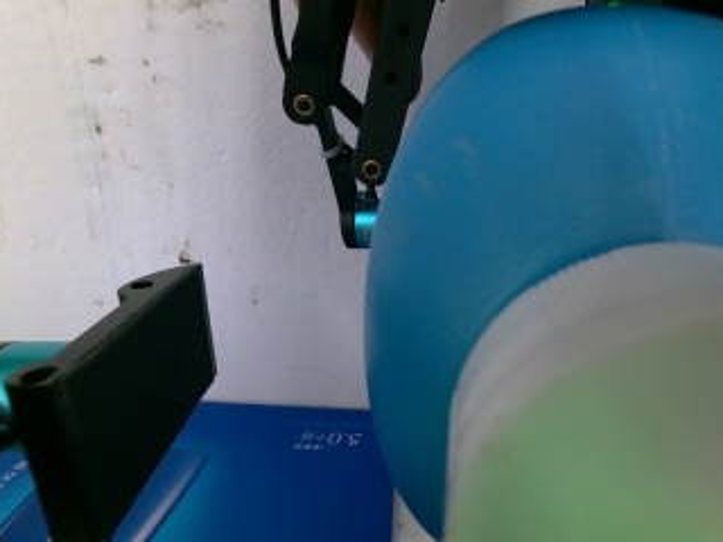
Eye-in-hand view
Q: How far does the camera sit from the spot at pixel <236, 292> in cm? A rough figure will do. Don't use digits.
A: twenty-seven centimetres
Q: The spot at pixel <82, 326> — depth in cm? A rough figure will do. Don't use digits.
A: twenty-nine centimetres
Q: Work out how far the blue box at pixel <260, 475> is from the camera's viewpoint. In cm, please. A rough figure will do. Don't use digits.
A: twenty-three centimetres
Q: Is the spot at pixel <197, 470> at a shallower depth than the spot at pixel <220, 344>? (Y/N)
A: Y
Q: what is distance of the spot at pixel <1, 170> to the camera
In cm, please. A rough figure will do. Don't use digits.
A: twenty-six centimetres
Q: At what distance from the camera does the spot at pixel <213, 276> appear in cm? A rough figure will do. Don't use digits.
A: twenty-seven centimetres
